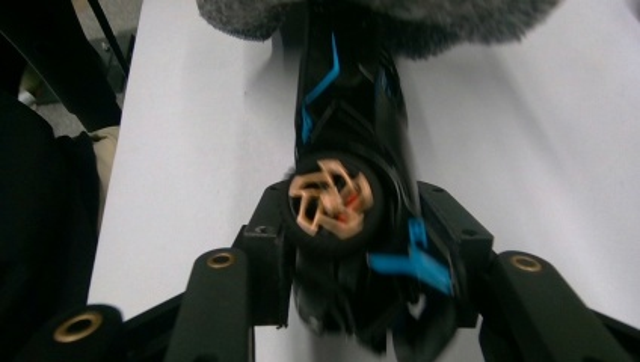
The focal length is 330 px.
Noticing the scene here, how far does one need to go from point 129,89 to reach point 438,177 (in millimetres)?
170

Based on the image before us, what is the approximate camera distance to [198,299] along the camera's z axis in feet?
0.182

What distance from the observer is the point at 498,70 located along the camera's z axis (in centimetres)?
16.6

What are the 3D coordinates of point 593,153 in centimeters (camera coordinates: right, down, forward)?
(11.8, -1.2, 14.0)

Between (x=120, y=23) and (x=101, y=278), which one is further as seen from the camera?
(x=120, y=23)

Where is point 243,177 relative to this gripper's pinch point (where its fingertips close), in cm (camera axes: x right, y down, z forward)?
(-4.3, -0.8, 3.7)

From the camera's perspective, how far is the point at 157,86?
0.181 m

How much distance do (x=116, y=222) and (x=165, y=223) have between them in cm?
2.3

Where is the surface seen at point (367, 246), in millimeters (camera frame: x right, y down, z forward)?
(11, 15, 72)

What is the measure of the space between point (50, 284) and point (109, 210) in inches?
3.62

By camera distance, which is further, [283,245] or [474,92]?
[474,92]

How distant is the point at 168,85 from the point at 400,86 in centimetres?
12.6

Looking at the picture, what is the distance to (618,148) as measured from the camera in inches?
5.51

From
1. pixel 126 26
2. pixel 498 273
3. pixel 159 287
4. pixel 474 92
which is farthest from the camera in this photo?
pixel 126 26

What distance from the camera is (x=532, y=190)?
5.28 inches

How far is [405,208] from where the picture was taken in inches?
2.92

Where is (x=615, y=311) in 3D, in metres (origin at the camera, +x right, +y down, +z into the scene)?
(0.101, 0.045, 0.111)

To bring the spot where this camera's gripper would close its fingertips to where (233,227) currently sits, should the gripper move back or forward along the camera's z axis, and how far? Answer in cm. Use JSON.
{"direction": "forward", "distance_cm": 2.5}

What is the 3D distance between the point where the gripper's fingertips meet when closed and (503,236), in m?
0.066

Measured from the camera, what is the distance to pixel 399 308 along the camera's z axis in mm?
72

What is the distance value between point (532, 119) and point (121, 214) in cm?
19.1

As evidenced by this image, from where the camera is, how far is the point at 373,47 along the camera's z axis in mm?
97

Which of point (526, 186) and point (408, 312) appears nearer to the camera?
point (408, 312)

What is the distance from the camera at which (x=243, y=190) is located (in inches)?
5.74

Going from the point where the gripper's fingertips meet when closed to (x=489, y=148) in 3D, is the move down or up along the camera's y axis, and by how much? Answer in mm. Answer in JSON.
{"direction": "up", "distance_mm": 21}

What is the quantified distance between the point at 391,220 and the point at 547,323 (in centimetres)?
3.3

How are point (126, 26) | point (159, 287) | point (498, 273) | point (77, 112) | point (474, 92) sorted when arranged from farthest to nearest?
point (126, 26), point (77, 112), point (474, 92), point (159, 287), point (498, 273)
